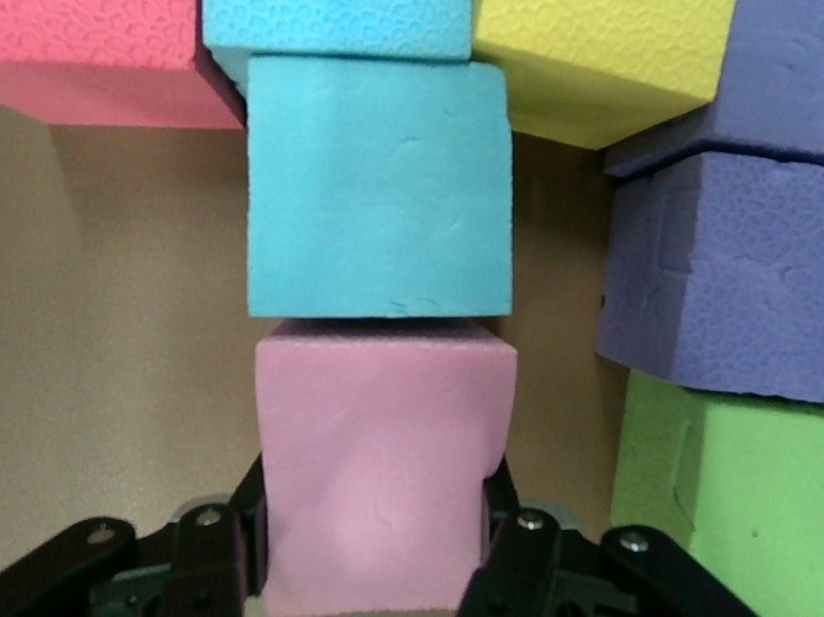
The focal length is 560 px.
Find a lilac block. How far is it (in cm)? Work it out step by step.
Position in the image: (740, 284)
Opposite edges: (734, 392), (760, 159)
Size in pixels = √((760 − 734)² + (392 − 159)²) = 234 px
Real size ≈ 5.8 cm
Distance = focal length × real size / size in pixels = 560 × 5.8 / 234 = 13.9 cm
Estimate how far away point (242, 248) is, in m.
0.181
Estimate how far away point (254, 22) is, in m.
0.120
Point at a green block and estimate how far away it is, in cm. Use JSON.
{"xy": [763, 485], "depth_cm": 14.0}
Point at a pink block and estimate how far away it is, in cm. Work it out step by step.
Position in the image: (387, 414)
Opposite edges: (265, 469), (496, 467)
Size in pixels = √((496 − 265)² + (469 − 467)²) = 231 px
Real size ≈ 5.3 cm
Distance = focal length × real size / size in pixels = 560 × 5.3 / 231 = 12.8 cm
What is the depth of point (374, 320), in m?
0.141
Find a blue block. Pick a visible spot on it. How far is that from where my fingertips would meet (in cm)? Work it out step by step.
Where the fingertips would meet: at (383, 487), depth ≈ 16.4 cm
Blue block: at (380, 160), depth ≈ 12.5 cm
Ahead = object depth − fingertip depth = 12.5 − 16.4 = -3.9 cm
Right of the fingertips ≈ 0.2 cm
Down from the fingertips ≈ -8.8 cm
Straight-line distance = √(ahead² + right² + down²) = √((-3.9)² + 0.2² + (-8.8)²) = 9.6 cm
